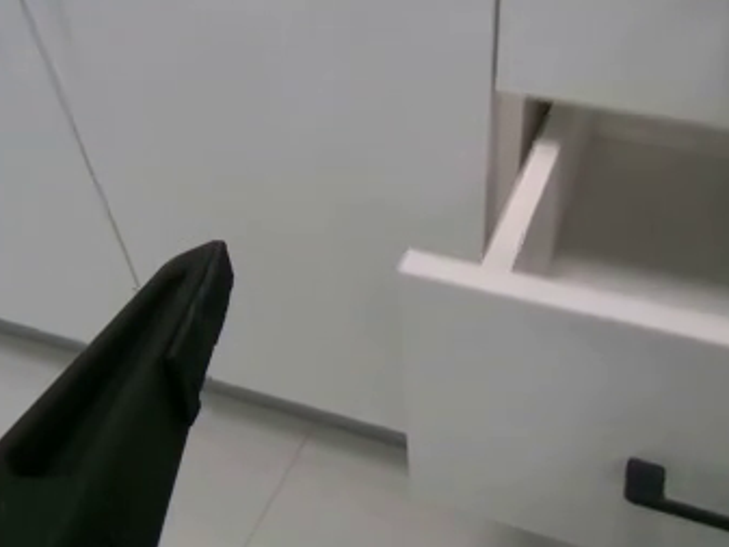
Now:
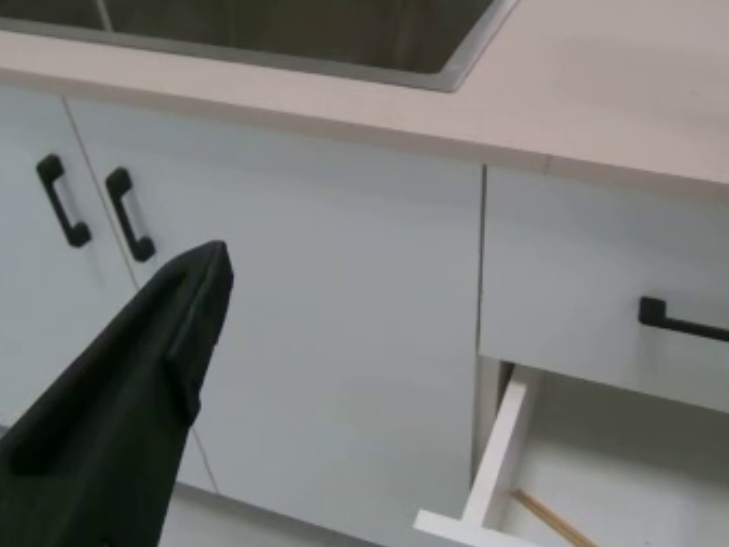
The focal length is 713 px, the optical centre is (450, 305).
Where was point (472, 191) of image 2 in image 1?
out of view
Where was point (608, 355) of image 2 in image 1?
[684, 55]
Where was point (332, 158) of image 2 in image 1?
out of view
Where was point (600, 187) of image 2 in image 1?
out of view
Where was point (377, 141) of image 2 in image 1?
out of view
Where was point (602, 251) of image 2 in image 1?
out of view
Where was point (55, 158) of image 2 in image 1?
out of view
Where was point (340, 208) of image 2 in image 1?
out of view
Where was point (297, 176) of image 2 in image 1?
out of view
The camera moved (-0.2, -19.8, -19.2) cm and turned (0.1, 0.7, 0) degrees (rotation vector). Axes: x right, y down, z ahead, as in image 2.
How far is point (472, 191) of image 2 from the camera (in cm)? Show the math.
Same point in image 1: out of view, so can't triangulate
Depth ≈ 55.9 cm
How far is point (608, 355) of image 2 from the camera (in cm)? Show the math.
Same point in image 1: (684, 55)
Lens distortion: small
Corrected for the turn = (684, 55) rotated by (-0.1, -0.7, 0) degrees = (674, 57)
Parallax in y = 57 - 355 = -298 px
Pixels from centre = 57 - 305 = -248 px
Depth = (focal length * move down - pixels from centre * move ahead) / parallax = (713 * (-19.8) - (-248) * (-19.2)) / (-298) = (-14117.4 - 4761.6) / (-298) = -18879 / (-298) = 63.4 cm
